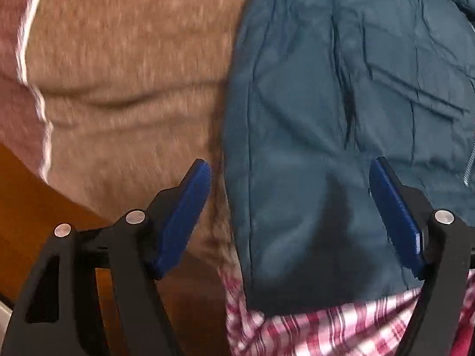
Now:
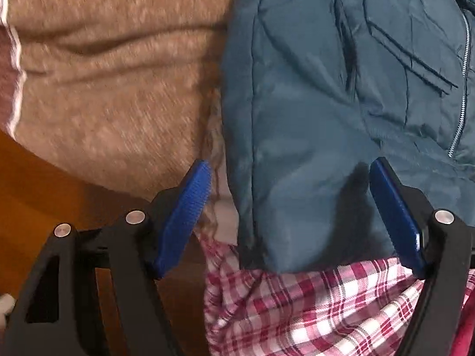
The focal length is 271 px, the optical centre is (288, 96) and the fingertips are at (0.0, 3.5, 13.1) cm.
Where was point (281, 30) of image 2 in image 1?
[277, 92]
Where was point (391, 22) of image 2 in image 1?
[394, 58]
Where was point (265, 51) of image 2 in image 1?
[261, 119]
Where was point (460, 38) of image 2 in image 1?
[471, 56]
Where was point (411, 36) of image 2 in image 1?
[417, 67]
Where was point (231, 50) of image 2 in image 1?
[230, 118]
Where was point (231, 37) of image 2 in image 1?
[230, 104]
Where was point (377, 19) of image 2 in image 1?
[378, 58]
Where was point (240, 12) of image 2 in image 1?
[237, 77]
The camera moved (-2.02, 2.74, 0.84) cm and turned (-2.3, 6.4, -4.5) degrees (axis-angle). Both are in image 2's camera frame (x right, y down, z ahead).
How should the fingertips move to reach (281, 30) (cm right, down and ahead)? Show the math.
Same point in image 1: (277, 92)
Lens distortion: small
With the camera's turn undone = (277, 92) rotated by (2.3, -6.4, 4.5) degrees = (247, 79)
Parallax in y = 79 − 30 = 49 px
Pixels from centre = 79 − 96 = -17 px
Depth = (focal length × move down − pixels from centre × move ahead) ÷ parallax = (271 × 2.74 − (-17) × 0.84) ÷ 49 = (742.54 − (-14.28)) ÷ 49 = 756.82 ÷ 49 = 15.4 cm
Right of the camera = (x − centre x) × depth ÷ focal length = (281 − 288) × 15.4 ÷ 271 = -0.4 cm
Down from the camera = (y − centre y) × depth ÷ focal length = (30 − 96) × 15.4 ÷ 271 = -3.8 cm
Offset = (right, down, depth) − fingertips = (-0.4, -3.8, 15.4) − (0.0, 3.5, 13.1) = (-0.4, -7.3, 2.3) cm
Between the fingers? no
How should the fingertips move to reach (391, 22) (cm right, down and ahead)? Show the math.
Same point in image 1: (394, 58)
Lens distortion: too large to triangulate
Depth ≈ 20.7 cm
Right of the camera ≈ 8.5 cm
Down from the camera ≈ -6.1 cm
Offset = (right, down, depth) − fingertips = (8.5, -6.1, 20.7) − (0.0, 3.5, 13.1) = (8.5, -9.6, 7.6) cm
Between the fingers? no
